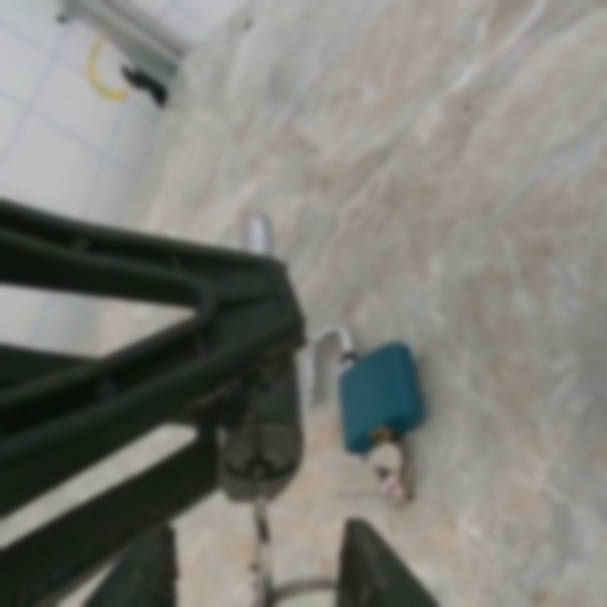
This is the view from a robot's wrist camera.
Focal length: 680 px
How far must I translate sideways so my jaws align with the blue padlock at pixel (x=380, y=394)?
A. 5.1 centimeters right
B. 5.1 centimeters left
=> A
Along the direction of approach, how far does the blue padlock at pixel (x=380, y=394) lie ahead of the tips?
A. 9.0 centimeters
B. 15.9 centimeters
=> B
